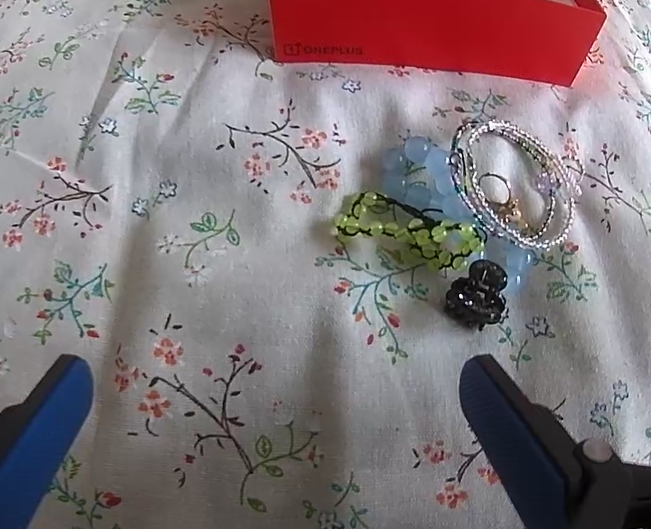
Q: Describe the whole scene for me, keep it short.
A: A pale cloth printed with flowers and branches fills the view, with part of a red OnePlus box at the top. Right of center is a cluster of green, light blue and clear beaded jewelry with a small dark shiny item beside it. Two gripper fingers with blue pads come in from the lower left and right.
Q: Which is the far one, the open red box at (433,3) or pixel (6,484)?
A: open red box at (433,3)
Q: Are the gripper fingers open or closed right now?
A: The gripper fingers are open.
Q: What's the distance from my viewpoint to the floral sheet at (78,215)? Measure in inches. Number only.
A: 6.8
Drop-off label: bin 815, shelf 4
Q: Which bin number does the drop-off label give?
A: The label gives bin 815.
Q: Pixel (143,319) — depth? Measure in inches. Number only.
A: 6.1
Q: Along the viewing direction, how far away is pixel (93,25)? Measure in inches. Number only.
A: 8.6
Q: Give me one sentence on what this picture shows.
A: A gripper's two blue-padded fingers are over a floral cloth with a small pile of beaded jewelry and a red box on it.
